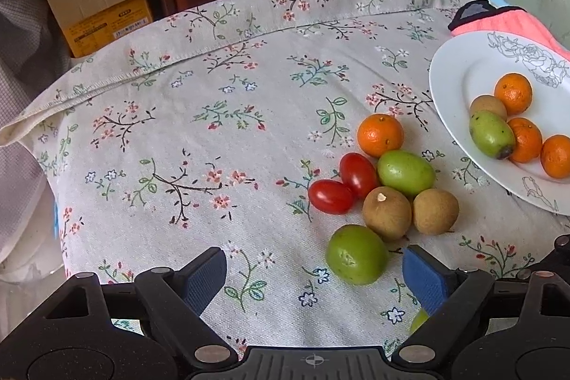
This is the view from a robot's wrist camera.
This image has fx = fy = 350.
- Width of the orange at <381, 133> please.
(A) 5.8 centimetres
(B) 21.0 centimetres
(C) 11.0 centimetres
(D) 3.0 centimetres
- D
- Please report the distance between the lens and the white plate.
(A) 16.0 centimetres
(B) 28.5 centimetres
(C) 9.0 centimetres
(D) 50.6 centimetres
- B
